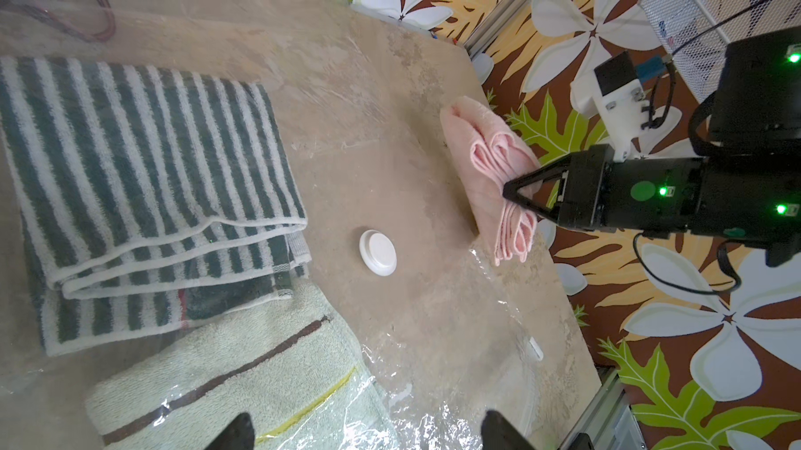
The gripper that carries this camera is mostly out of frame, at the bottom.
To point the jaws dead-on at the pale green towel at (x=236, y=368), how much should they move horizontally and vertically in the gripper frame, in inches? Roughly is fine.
To line the gripper up with the pale green towel at (x=236, y=368) in its own frame, it should move 4 in left and 3 in down.

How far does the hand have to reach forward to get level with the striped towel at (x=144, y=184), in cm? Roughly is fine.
16 cm more.

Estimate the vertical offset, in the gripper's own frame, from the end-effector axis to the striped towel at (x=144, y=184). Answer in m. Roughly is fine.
In the tool frame, the vertical correction needed to align with the striped towel at (x=144, y=184) is 0.04 m up.

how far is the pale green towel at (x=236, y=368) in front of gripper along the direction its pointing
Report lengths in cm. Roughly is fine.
I'd say 10 cm.

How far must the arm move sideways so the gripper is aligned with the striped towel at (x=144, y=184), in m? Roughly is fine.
It comes to 0.17 m left.

